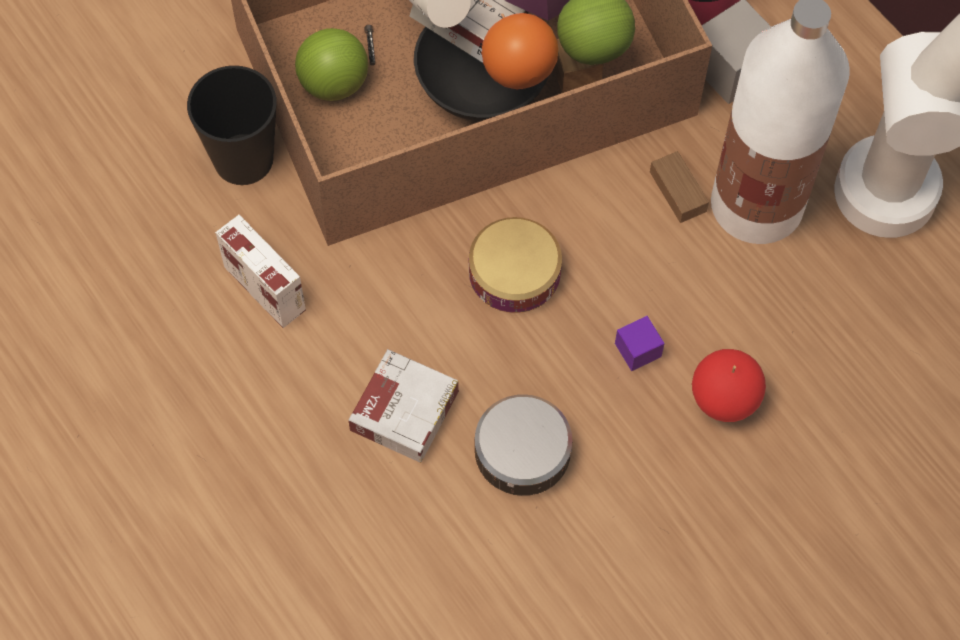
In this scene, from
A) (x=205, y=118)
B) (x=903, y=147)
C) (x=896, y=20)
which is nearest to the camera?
(x=903, y=147)

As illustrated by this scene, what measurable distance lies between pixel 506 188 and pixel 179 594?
48.8 centimetres

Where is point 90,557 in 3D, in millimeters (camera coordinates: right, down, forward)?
(-336, 205, 1619)

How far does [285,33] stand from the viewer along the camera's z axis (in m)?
1.848

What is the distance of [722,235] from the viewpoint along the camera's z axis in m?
1.758

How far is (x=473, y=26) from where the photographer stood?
175.0 centimetres

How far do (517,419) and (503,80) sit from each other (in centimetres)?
31.2

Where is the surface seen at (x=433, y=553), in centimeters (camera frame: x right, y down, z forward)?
(-4.0, 20.2, 162.3)

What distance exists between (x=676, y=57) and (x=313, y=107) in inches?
14.08

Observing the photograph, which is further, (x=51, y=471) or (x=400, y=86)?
(x=400, y=86)

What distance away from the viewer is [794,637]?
62.71 inches

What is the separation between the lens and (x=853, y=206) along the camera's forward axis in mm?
1737

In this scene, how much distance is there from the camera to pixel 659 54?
1840mm

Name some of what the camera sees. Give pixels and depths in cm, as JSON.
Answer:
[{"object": "can", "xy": [515, 264], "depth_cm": 170.4}, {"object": "block", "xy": [679, 187], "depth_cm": 175.7}]

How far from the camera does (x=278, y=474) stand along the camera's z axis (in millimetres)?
1653

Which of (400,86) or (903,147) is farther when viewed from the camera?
(400,86)

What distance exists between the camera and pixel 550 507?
5.385ft

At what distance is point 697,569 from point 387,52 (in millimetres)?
594
